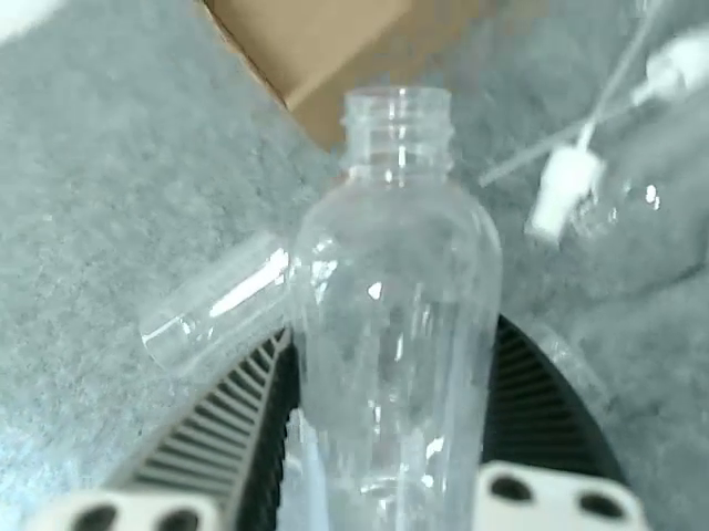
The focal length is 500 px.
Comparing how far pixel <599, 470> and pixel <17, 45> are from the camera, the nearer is pixel <599, 470>.
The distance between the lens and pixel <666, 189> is 22.2 cm.
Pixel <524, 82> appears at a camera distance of 24.6 cm.
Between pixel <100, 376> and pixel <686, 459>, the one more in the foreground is pixel <686, 459>.
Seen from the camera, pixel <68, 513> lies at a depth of 7.2 cm.
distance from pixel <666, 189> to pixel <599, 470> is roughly 18.7 cm
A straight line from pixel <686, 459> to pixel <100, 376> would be 30.9 cm long.
